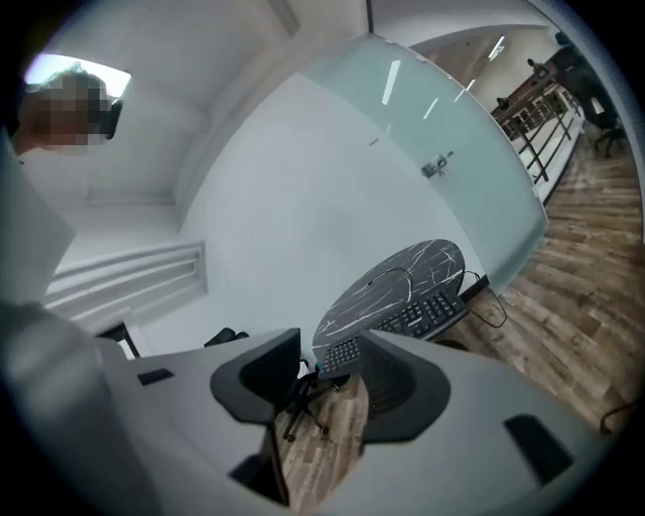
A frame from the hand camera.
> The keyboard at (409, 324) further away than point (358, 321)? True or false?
False.
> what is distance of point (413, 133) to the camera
78.7 cm.
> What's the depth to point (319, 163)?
101.4 cm.
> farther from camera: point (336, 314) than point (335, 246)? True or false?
False.
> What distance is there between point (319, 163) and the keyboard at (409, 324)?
111.6 cm.
